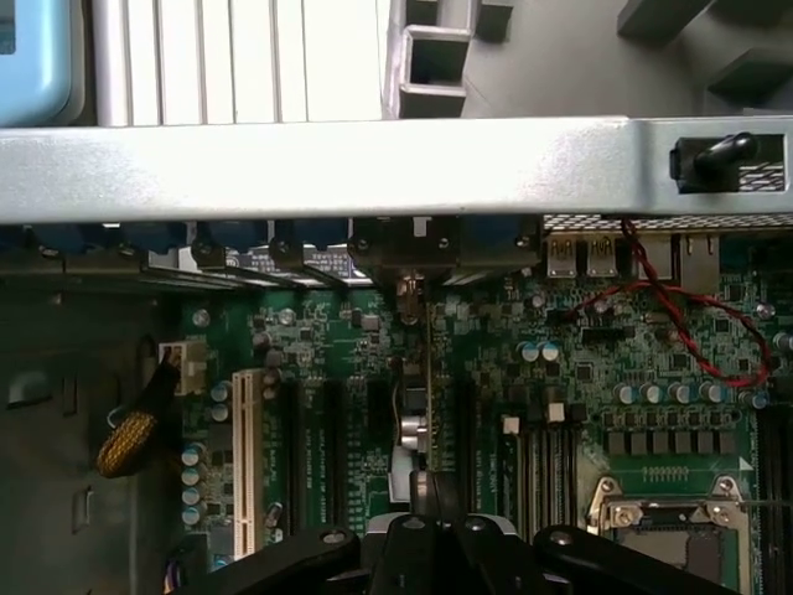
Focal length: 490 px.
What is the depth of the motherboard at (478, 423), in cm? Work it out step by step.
Real span: about 27.6 cm
Opposite edges: (182, 408), (759, 438)
Apparent span = sqrt((759 - 182)^2 + (438 - 408)^2) = 578 px
Distance from the camera = focal length * real span / apparent span = 490 * 27.6 / 578 = 23.4 cm
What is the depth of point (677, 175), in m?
0.083
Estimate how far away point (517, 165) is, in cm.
8.3
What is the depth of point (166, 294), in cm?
23.0
